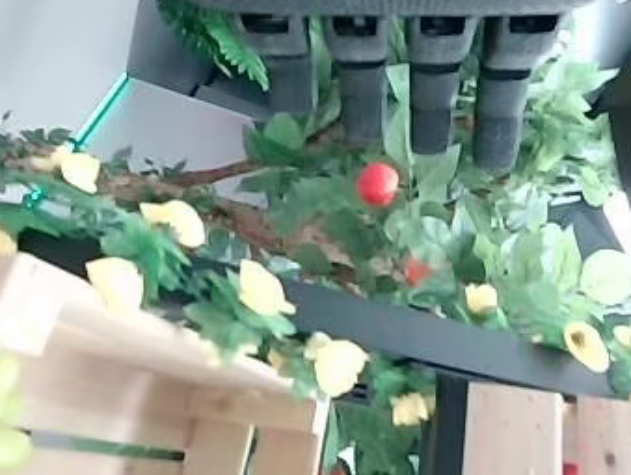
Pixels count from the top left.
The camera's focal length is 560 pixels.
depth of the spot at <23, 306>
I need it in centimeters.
about 24.9 cm

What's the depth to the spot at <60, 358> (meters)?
about 0.458 m

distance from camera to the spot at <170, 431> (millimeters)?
about 579 mm

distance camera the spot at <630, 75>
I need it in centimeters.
about 6.6 cm

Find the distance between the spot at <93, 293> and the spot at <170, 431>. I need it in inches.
about 12.7 in

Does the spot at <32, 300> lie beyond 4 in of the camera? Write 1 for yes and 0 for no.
1

